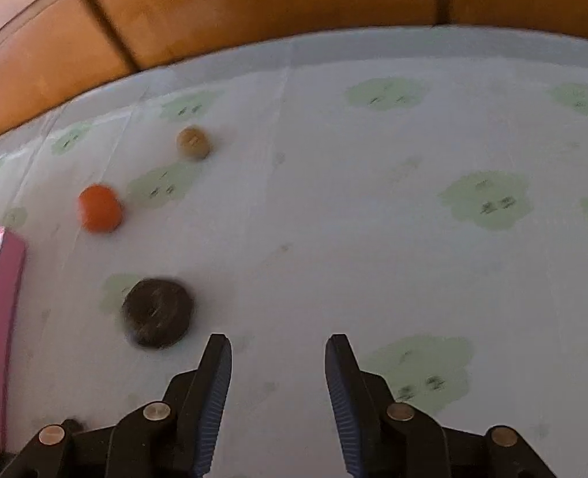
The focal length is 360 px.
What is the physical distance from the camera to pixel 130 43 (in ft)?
1.182

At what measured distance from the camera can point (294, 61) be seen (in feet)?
0.986

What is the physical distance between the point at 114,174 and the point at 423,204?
0.254 meters

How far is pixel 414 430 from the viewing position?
71 mm

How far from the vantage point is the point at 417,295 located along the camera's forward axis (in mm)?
178

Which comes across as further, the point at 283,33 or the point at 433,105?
the point at 283,33

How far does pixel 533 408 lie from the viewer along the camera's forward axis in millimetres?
132

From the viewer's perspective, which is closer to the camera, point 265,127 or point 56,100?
point 265,127

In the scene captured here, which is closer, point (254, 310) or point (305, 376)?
point (305, 376)

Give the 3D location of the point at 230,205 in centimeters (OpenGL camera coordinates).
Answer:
(-4.3, 2.3, -23.6)

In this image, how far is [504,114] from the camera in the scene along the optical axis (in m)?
0.221

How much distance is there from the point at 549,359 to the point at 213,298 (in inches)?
7.61

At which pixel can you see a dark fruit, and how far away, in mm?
(157,313), 183 mm

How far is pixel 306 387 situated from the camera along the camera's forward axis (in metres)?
0.167

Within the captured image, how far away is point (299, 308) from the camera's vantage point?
0.622ft

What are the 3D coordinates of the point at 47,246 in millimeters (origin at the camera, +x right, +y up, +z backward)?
(-221, -5, -265)

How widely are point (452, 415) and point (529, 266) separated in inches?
3.62

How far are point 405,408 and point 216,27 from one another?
403 millimetres
